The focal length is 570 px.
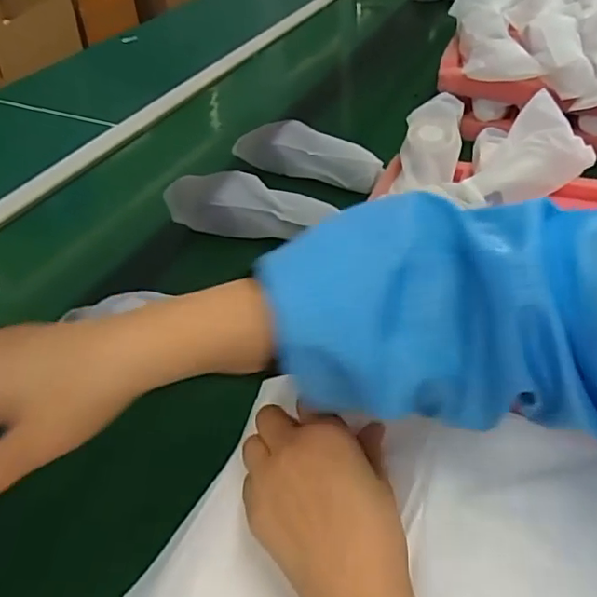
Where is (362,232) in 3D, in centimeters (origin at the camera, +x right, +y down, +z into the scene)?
(3.9, -4.1, 33.6)

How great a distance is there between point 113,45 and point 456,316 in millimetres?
932

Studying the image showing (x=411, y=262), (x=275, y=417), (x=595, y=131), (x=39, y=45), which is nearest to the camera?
(x=411, y=262)

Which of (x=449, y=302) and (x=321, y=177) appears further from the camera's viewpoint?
(x=321, y=177)

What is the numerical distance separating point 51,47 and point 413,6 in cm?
152.1

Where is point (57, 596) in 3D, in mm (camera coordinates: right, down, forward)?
(-142, 172, 378)

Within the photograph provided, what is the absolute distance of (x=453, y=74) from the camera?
667 millimetres

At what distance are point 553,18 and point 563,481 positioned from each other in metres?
0.58

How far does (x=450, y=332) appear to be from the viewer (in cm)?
32.6

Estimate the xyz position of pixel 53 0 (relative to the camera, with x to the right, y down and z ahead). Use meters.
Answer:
(-0.884, -1.077, 1.944)

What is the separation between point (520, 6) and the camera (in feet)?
2.42

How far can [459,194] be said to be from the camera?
20.32 inches

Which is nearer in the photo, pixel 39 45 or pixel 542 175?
pixel 542 175

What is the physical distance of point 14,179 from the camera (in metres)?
0.90

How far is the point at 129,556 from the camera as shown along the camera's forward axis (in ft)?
1.26

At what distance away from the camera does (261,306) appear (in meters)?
0.32

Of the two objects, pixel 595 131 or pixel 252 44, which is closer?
pixel 595 131

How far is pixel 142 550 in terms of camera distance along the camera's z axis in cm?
38.4

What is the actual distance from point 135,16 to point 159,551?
8.366 ft

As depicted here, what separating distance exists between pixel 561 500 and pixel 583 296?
0.460ft

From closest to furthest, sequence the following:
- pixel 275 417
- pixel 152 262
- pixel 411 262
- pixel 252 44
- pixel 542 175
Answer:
pixel 411 262 → pixel 275 417 → pixel 542 175 → pixel 152 262 → pixel 252 44

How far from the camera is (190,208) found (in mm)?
596

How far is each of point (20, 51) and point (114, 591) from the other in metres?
2.16
